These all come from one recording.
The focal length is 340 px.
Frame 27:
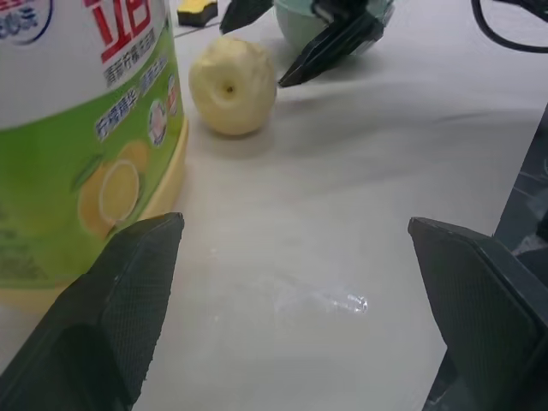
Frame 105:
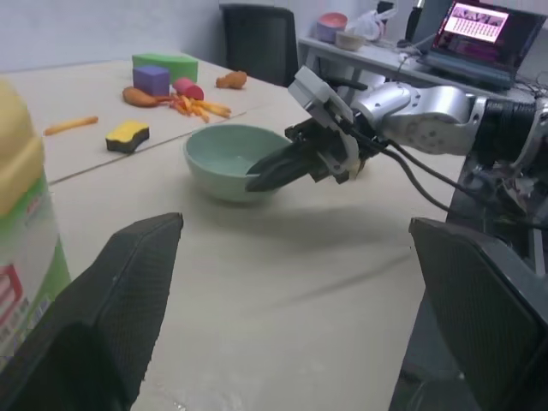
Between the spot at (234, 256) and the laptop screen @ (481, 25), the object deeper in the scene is the laptop screen @ (481, 25).
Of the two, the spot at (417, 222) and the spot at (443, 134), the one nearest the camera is the spot at (417, 222).
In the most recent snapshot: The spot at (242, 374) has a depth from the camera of 237mm.
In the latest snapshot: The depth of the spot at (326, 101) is 299mm.
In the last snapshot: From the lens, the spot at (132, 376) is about 68mm away.
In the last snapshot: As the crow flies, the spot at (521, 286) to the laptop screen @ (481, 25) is 1470mm.
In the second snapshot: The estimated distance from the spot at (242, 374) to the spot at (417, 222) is 190mm.
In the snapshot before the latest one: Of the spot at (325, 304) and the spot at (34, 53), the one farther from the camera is the spot at (325, 304).
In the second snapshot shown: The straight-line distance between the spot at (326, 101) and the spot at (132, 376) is 275mm.
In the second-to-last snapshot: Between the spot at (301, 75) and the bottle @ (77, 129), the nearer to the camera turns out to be the bottle @ (77, 129).
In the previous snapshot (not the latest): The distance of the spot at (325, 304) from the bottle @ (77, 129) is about 142mm.
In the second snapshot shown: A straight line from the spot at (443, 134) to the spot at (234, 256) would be 234mm long.
